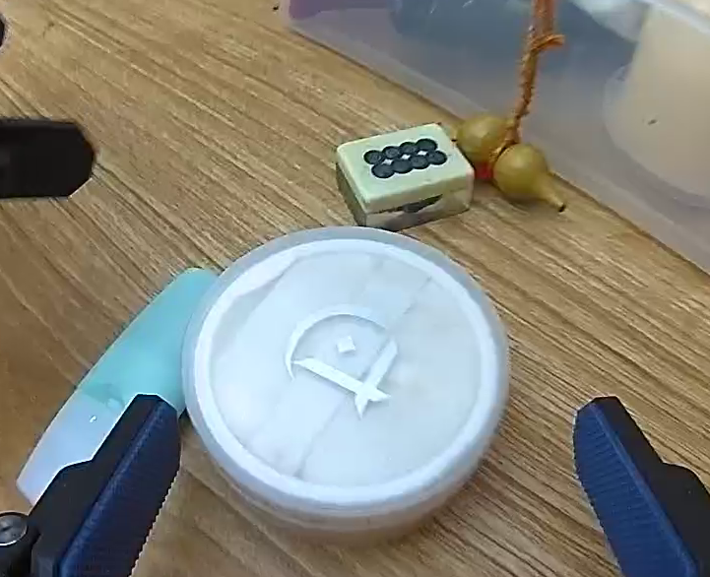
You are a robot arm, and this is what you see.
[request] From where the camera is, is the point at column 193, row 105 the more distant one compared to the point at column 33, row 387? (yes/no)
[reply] yes
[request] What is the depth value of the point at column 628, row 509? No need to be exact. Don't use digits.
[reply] nine centimetres
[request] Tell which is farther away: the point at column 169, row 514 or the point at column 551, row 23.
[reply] the point at column 551, row 23
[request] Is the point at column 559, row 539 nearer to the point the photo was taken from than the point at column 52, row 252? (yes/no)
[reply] yes
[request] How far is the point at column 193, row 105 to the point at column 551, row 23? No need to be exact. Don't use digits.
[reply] thirteen centimetres
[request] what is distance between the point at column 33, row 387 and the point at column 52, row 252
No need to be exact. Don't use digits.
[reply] five centimetres
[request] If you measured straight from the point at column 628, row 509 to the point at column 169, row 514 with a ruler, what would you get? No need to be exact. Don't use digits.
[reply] nine centimetres
